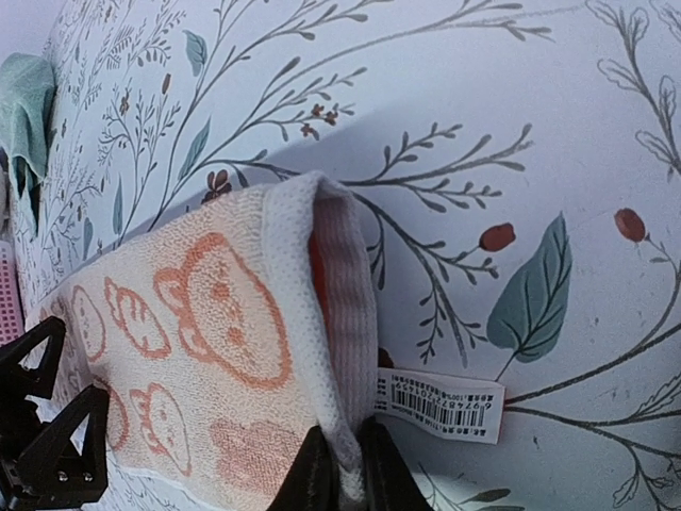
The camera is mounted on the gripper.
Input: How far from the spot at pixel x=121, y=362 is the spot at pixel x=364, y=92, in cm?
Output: 18.1 centimeters
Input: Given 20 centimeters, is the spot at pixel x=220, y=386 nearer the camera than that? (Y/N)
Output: Y
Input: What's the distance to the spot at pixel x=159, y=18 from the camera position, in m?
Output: 0.147 meters
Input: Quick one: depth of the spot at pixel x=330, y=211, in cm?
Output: 8.9 centimeters
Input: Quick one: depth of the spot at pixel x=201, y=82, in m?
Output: 0.127 meters
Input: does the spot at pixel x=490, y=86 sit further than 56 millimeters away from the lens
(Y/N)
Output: Y
